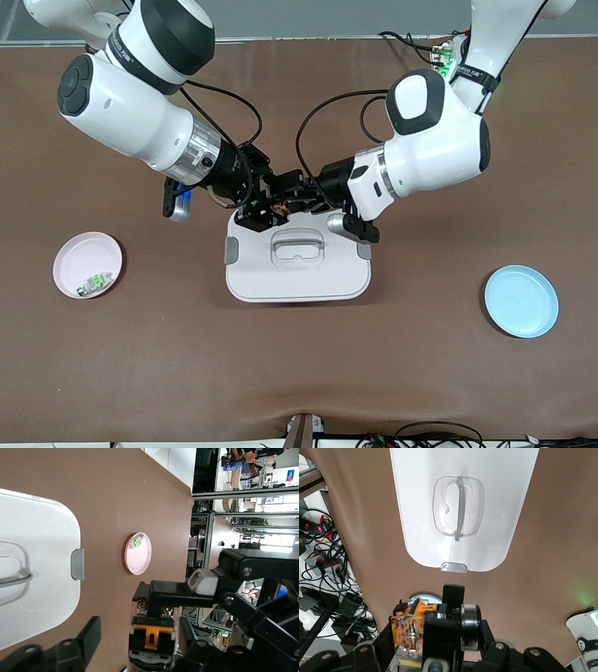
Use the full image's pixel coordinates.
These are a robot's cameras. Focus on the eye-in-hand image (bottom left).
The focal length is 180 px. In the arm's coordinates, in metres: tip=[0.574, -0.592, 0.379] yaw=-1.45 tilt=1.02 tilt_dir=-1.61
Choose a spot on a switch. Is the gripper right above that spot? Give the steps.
Switch: pixel (151, 627)
Going straight down, the gripper lands at: (139, 630)
Offset right in the image ≈ 0.007 m
Offset up in the image ≈ 0.002 m
Image right, in the arm's axes = (cos(yaw), sin(yaw)) = (cos(-1.45), sin(-1.45)) = (0.121, -0.993)
Image up, in the arm's axes = (-sin(yaw), cos(yaw)) = (0.993, 0.121)
Move = offset right × image right + offset up × image up = 0.007 × (0.121, -0.993) + 0.002 × (0.993, 0.121) = (0.003, -0.007) m
New position = tip + move = (0.574, -0.592) + (0.003, -0.007) = (0.577, -0.599) m
Distance to move = √(0.003² + (-0.007)²) = 0.008 m
Lined up (within 0.02 m)? 0.008 < 0.02, so yes
